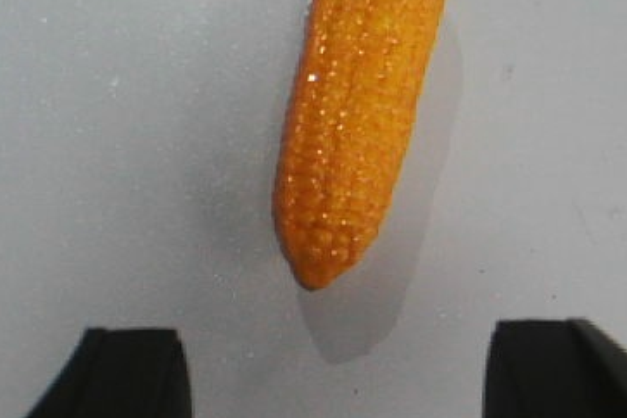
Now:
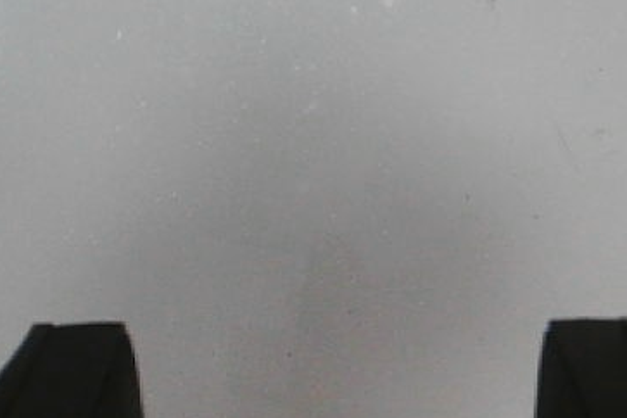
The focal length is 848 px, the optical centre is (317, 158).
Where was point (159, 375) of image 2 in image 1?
out of view
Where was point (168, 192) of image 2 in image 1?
[162, 251]
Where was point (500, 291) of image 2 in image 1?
hidden
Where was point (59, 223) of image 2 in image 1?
[41, 280]
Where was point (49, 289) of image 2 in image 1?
[24, 352]
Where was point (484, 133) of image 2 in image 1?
[498, 205]
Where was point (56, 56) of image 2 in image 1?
[49, 102]
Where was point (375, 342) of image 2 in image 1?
out of view
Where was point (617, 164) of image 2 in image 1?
out of view
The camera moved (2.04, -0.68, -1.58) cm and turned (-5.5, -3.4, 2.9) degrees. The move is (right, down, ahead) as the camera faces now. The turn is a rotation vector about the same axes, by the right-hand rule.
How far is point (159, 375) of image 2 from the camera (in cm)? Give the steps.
In image 1: out of view, so can't triangulate
Estimated depth ≈ 30.2 cm
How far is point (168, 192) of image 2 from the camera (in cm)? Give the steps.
In image 1: (162, 251)
Lens distortion: small
Without the rotation = (162, 251) rotated by (5.5, 3.4, -2.9) degrees = (217, 175)
Parallax in x = 217 − 168 = 49 px
Pixels from centre = 217 − 317 = -100 px
Depth = (focal length × move right − pixels from centre × move ahead) / parallax = (848 × 2.04 − (-100) × (-1.58)) / 49 = (1729.92 − 158) / 49 = 1571.92 / 49 = 32.1 cm
